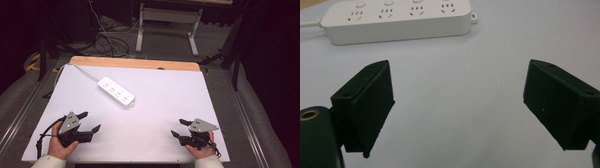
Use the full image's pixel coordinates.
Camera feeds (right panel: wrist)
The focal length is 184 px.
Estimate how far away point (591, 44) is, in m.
0.233
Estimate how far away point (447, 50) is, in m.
0.243
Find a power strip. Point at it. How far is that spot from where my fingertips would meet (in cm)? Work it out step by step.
Where the fingertips would meet: at (454, 71), depth ≈ 10.8 cm
Power strip: at (398, 18), depth ≈ 23.9 cm
Ahead = object depth − fingertip depth = 23.9 − 10.8 = 13.1 cm
Right of the fingertips ≈ -6.7 cm
Down from the fingertips ≈ -7.6 cm
Distance = √(ahead² + right² + down²) = √(13.1² + (-6.7)² + (-7.6)²) = 16.6 cm
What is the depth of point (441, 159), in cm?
15.5
